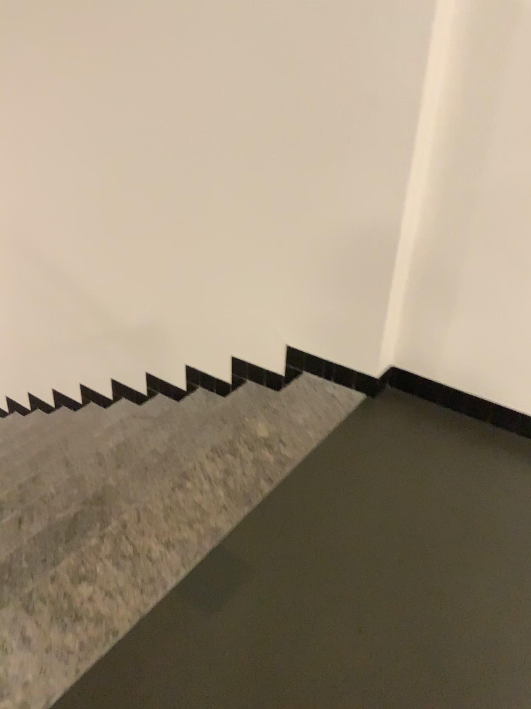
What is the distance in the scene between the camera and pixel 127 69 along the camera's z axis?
98.6 inches

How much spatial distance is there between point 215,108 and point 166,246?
715 mm

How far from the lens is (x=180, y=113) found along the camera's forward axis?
2.44 metres

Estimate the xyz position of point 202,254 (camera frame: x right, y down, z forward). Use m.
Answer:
(-0.28, -0.42, 2.68)

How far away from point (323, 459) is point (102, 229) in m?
1.72

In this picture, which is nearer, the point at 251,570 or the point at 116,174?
the point at 251,570

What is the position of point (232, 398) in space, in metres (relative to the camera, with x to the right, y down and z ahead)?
(-0.14, 0.22, 2.53)

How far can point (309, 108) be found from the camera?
2090 mm

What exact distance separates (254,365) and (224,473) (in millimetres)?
853

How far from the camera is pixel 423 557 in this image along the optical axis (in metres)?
1.70

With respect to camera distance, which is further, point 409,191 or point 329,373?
point 329,373

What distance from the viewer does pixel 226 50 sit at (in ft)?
7.20

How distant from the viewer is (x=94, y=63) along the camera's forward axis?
2602 millimetres

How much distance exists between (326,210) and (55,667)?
1.68m

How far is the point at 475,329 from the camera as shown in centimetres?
218

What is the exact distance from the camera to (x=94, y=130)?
2764mm

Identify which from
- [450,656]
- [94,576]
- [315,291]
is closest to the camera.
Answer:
[450,656]

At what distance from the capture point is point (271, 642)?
145 centimetres

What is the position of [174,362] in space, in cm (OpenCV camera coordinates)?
(-47, 8, 309)

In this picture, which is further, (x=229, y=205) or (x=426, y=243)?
(x=229, y=205)

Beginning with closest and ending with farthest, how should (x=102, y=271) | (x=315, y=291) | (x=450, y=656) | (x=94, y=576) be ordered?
1. (x=450, y=656)
2. (x=94, y=576)
3. (x=315, y=291)
4. (x=102, y=271)

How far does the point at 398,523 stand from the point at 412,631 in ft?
1.20

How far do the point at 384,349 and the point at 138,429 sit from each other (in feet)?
3.92
